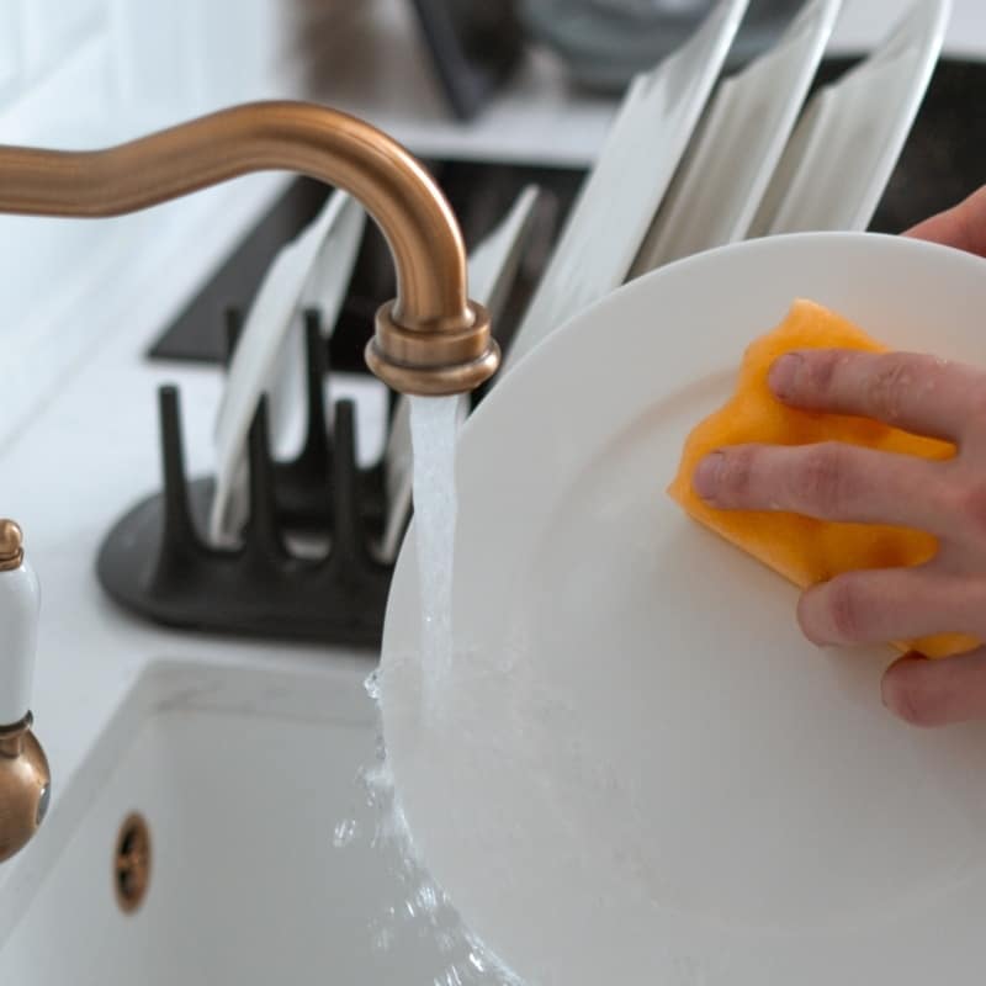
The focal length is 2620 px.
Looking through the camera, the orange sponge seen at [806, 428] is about 31 in away.
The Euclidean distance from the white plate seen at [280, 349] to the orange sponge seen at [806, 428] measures 10 in.
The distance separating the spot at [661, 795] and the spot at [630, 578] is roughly 3 in.
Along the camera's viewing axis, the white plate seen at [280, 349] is 38 in out.
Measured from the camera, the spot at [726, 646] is 32 in away.
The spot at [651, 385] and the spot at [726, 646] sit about 3 in from each other.
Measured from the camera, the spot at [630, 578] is 32 in away.
